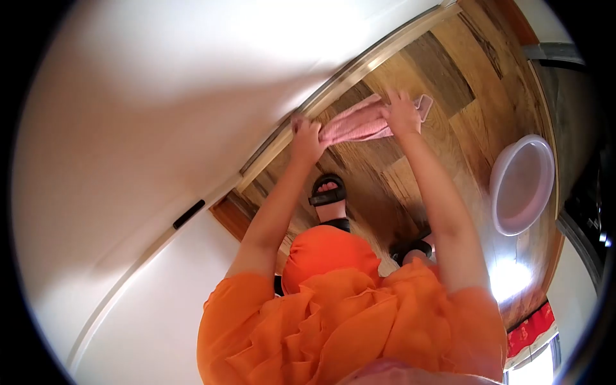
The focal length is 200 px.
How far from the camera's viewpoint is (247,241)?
0.328 meters

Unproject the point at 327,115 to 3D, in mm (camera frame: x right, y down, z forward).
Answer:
(40, -207, 473)

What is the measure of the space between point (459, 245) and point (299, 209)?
47.4cm

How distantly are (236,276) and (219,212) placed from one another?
0.449 m

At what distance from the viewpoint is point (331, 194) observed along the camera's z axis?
524 mm

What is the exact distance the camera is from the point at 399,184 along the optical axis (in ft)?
1.689

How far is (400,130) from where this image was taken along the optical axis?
33.4cm

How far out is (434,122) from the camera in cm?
41.4

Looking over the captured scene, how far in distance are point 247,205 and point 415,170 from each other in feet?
1.793

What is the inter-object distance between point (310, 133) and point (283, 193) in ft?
0.477

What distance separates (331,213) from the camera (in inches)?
21.80

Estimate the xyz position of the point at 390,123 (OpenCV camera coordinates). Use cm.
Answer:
(16.2, -15.2, 36.5)

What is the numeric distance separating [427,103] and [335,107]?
0.243 meters

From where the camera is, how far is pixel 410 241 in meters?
0.587

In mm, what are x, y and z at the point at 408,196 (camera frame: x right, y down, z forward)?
(280, 1, 523)

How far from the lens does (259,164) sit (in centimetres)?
58.4

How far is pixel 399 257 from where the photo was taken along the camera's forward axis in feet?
2.051

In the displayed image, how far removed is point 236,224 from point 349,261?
523 mm
